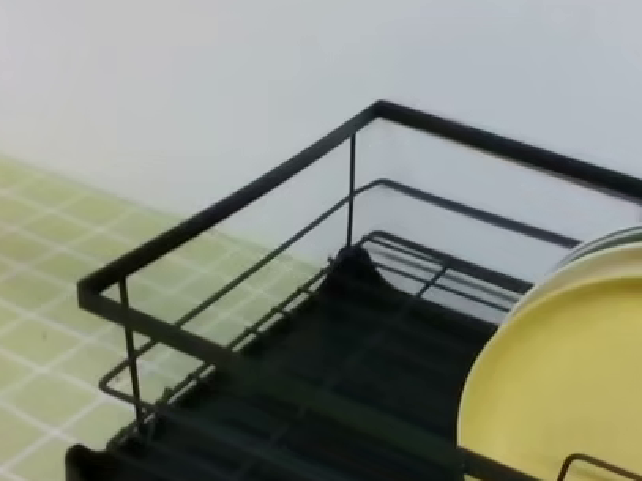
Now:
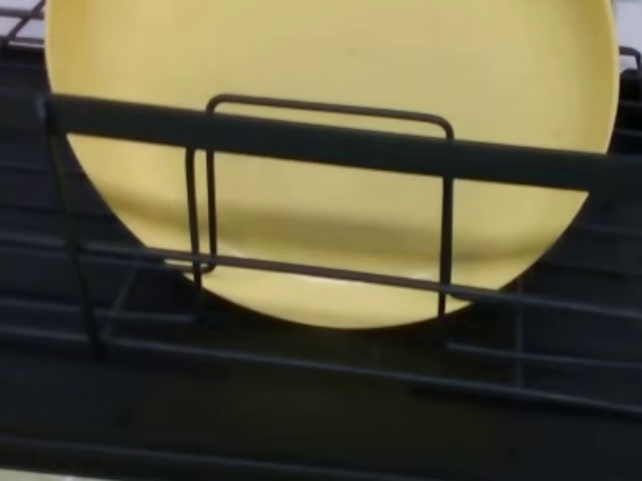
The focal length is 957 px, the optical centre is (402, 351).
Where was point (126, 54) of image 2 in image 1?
[516, 397]
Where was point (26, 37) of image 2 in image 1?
[427, 299]
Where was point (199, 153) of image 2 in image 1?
[548, 477]
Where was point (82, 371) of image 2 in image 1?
out of view
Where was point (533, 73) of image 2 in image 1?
out of view
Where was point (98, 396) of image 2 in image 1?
out of view
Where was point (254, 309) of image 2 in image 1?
out of view
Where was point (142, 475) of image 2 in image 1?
out of view
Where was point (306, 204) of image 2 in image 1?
out of view
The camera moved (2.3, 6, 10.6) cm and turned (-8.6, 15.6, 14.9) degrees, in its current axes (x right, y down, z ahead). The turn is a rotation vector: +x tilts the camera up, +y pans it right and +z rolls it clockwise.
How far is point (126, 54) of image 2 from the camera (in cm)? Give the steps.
In image 1: (516, 397)
Lens distortion: small
Without the rotation = (516, 397) rotated by (8.6, -15.6, -14.9) degrees = (245, 257)
Parallax in y = 257 - 54 = 203 px
Pixels from centre = 257 - 351 = -94 px
Depth = (focal length * move down - pixels from centre * move ahead) / parallax = (957 * 6 - (-94) * 10.6) / 203 = (5742 - (-996.4)) / 203 = 6738.4 / 203 = 33.2 cm
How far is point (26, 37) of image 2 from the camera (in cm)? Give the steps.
In image 1: (427, 299)
Lens distortion: small
Without the rotation = (427, 299) rotated by (8.6, -15.6, -14.9) degrees = (127, 179)
Parallax in y = 179 - 37 = 142 px
Pixels from centre = 179 - 351 = -172 px
Depth = (focal length * move down - pixels from centre * move ahead) / parallax = (957 * 6 - (-172) * 10.6) / 142 = (5742 - (-1823.2)) / 142 = 7565.2 / 142 = 53.3 cm
